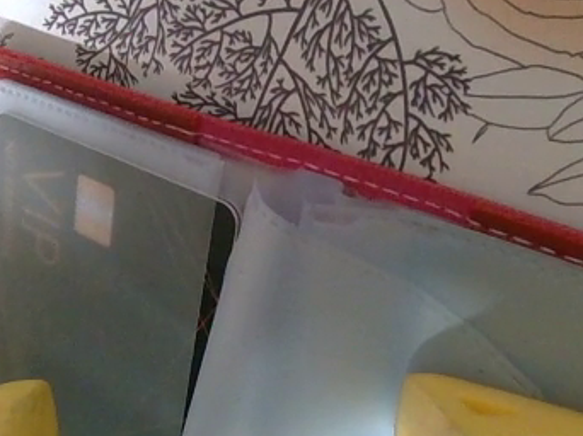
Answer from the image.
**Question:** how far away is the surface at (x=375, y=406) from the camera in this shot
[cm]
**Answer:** Approx. 9.9 cm.

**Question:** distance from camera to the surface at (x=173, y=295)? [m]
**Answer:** Approx. 0.107 m.

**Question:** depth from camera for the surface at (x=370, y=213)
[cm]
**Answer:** Approx. 9.0 cm.

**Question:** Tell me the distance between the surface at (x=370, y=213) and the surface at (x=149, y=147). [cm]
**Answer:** Approx. 3.6 cm.

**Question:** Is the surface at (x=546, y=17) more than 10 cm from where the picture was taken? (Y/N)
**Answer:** N.

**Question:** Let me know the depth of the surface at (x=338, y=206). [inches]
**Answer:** Approx. 3.6 in.

